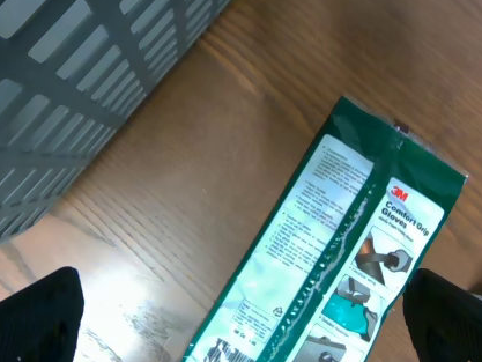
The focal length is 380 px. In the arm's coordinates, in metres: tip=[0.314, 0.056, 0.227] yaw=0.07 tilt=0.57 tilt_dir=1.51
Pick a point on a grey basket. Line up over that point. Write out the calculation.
Grey basket: pixel (23, 71)
Going straight down, the gripper lands at: (218, 225)
Offset right in the picture ≈ -0.070 m
Offset up in the picture ≈ 0.065 m
Picture right, in the arm's axes = (cos(yaw), sin(yaw)) = (cos(0.07), sin(0.07)) = (0.998, 0.070)
Picture up, in the arm's axes = (-sin(yaw), cos(yaw)) = (-0.070, 0.998)
Move = offset right * picture right + offset up * picture up = -0.070 * (0.998, 0.070) + 0.065 * (-0.070, 0.998) = (-0.074, 0.060) m
Goal = tip + move = (0.314, 0.056) + (-0.074, 0.060) = (0.240, 0.116) m
Length of the move = sqrt((-0.074)^2 + 0.060^2) = 0.095 m
Lined up before moving (within 0.02 m)? 0.095 >= 0.02, so no
